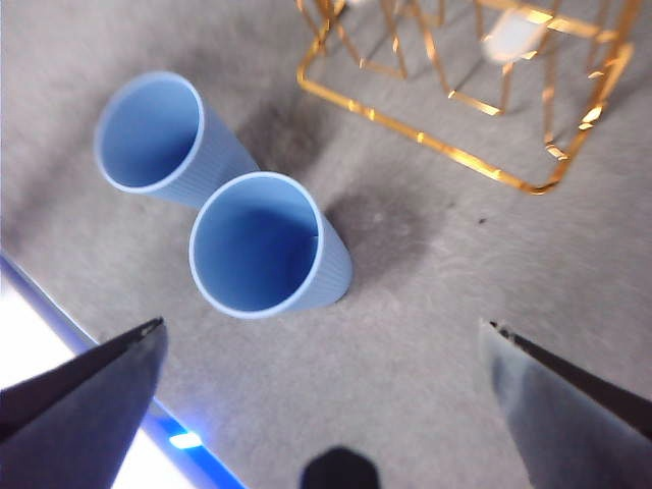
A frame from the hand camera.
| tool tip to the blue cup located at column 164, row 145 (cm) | 28.8 |
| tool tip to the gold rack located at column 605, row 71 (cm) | 26.0 |
